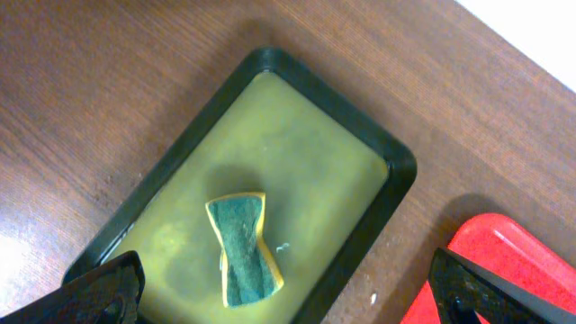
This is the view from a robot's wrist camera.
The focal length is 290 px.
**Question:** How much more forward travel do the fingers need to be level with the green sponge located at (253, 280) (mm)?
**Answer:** Around 108 millimetres

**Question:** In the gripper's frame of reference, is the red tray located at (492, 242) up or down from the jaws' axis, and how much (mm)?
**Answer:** Down 144 millimetres

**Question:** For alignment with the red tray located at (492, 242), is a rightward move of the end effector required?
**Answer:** Yep

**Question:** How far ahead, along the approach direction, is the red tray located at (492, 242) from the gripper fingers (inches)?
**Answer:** Around 6.9 inches

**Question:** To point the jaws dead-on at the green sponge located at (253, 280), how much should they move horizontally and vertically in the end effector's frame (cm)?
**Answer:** Left 3.0 centimetres, down 12.7 centimetres

